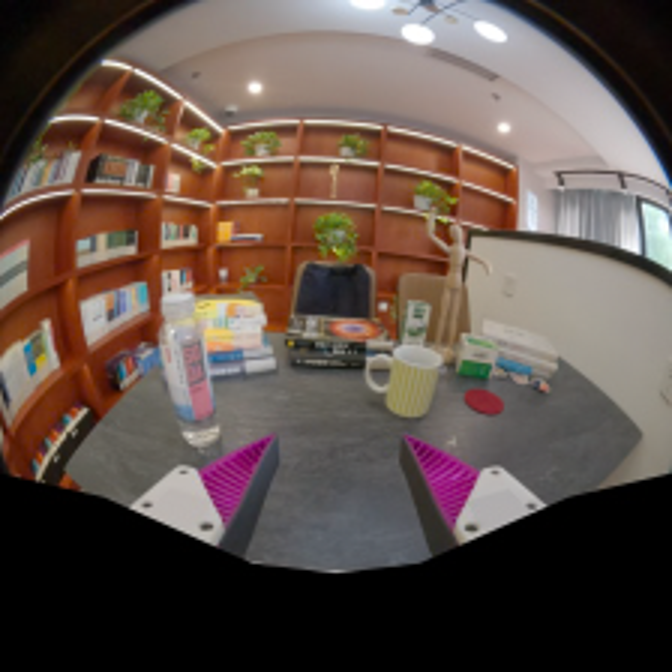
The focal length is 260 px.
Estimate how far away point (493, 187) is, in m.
2.161
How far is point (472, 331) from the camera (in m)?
1.328
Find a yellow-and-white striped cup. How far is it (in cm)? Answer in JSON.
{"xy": [415, 376], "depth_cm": 37.6}
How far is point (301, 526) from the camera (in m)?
0.211
